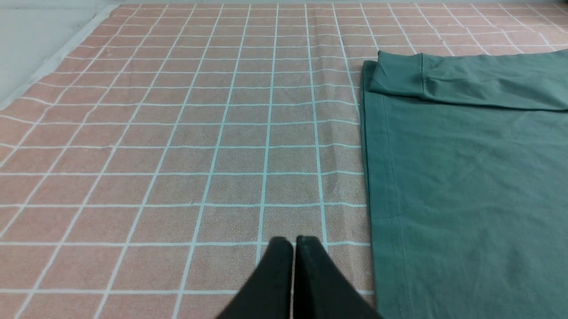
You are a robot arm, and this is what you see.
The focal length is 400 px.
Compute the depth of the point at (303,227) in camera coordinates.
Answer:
about 30.4 centimeters
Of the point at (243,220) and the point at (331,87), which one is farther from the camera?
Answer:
the point at (331,87)
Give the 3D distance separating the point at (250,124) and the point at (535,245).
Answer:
about 26.9 centimeters
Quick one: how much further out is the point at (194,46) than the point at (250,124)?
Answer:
about 15.6 centimeters
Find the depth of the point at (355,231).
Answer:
about 30.0 centimeters
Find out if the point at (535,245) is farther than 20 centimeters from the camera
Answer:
yes
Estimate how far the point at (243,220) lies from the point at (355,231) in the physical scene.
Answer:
about 8.6 centimeters
